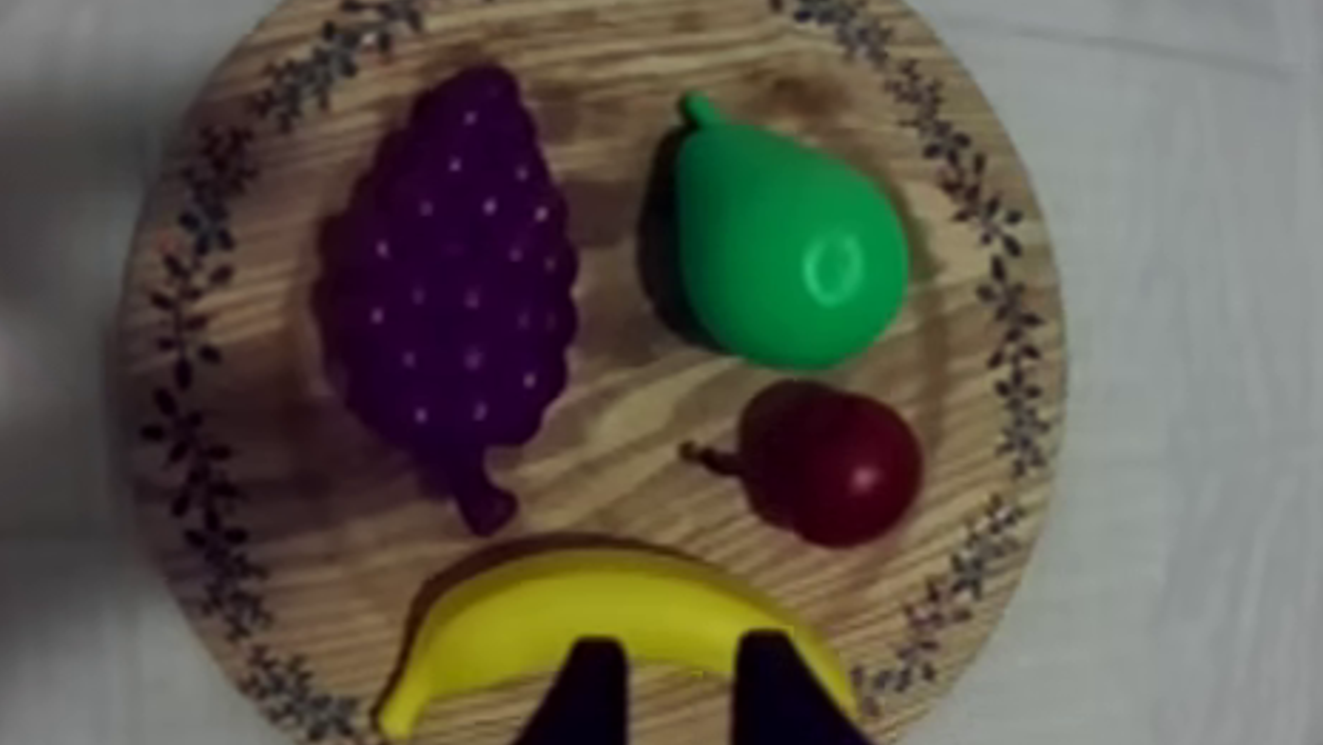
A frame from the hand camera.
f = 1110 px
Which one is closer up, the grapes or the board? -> the grapes
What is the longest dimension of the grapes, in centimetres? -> approx. 12.8 centimeters
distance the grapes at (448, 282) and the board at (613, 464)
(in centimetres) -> approx. 9.2 centimeters
